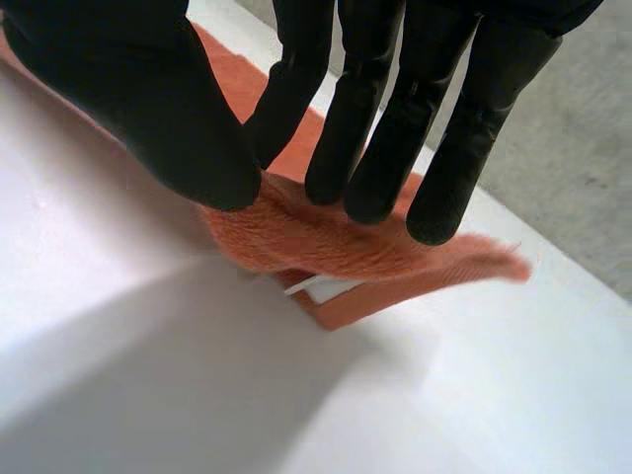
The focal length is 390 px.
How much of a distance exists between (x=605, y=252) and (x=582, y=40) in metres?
0.31

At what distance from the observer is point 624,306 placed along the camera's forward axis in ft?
1.79

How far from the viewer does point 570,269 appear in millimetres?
544

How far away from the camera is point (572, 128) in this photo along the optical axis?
57.6 centimetres

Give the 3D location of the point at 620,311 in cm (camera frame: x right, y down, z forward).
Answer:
(41.3, 10.4, 51.6)

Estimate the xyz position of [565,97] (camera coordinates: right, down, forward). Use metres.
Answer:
(0.374, -0.202, 0.570)

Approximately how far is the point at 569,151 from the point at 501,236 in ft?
0.65

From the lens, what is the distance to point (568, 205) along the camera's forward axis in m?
0.60

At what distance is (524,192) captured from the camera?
2.064 ft

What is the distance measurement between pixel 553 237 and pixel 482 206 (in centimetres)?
14.6

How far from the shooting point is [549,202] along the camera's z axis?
0.62m

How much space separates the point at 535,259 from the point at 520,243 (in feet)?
0.13

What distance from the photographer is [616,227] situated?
581 mm

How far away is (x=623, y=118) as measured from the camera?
543 mm

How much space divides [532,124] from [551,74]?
0.07 m

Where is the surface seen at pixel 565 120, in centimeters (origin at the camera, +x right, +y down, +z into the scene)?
(37.9, -16.9, 57.7)

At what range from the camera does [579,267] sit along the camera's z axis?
0.57 m
